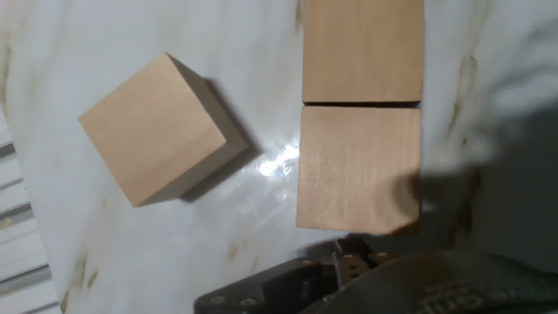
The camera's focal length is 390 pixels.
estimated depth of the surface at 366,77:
195 mm
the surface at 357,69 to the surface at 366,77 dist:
6 mm
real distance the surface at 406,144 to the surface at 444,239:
83 mm
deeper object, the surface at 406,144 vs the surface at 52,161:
The surface at 52,161
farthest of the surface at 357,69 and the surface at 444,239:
The surface at 444,239
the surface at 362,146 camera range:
194 mm
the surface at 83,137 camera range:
278 mm
